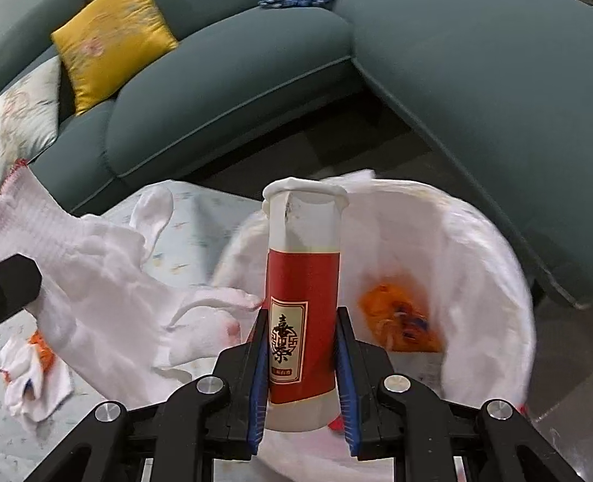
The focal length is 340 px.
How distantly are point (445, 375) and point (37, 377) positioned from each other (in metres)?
0.470

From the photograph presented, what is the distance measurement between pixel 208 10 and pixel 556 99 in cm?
110.5

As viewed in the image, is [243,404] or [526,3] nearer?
[243,404]

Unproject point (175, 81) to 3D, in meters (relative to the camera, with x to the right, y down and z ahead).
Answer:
(-0.318, -0.414, 0.774)

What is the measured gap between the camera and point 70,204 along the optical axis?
0.776 m

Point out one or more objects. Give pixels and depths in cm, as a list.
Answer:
- open bin bag [475, 252]: 23.7 cm
- orange wrapper [397, 316]: 40.1 cm
- red paper cup [301, 301]: 9.6 cm

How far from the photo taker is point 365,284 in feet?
1.332

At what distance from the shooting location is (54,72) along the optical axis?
2.984ft

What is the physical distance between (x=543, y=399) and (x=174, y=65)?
120.7 centimetres

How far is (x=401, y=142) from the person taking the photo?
0.961 meters

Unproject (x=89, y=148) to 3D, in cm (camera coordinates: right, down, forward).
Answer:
(-57.2, -25.1, 78.4)

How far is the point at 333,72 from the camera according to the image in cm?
76.2

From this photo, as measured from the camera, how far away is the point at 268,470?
0.217 metres

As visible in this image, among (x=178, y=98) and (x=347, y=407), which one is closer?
(x=347, y=407)

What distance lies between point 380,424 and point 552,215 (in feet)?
1.336

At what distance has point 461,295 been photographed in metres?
0.289

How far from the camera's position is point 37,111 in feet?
2.818
